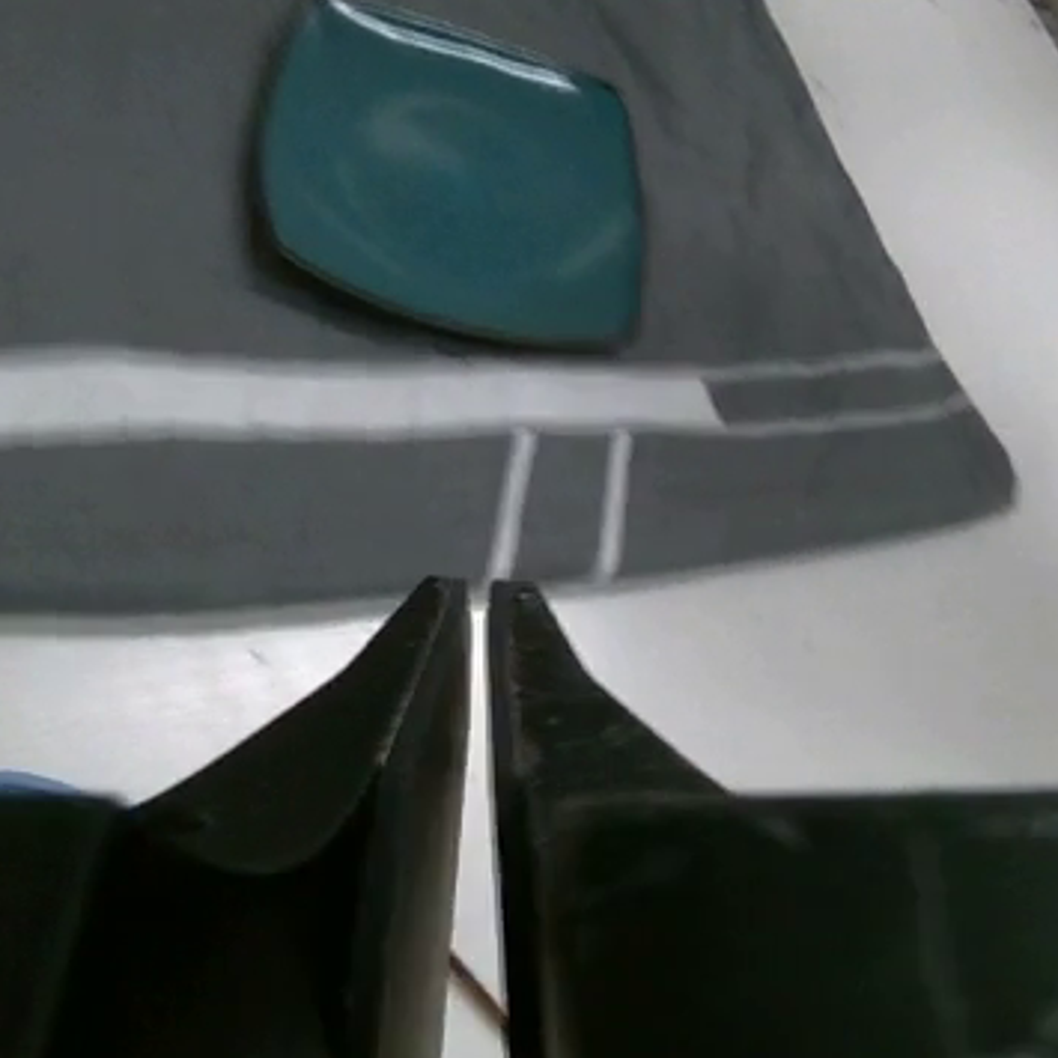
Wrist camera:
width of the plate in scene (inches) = 7.2
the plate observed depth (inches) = 21.2
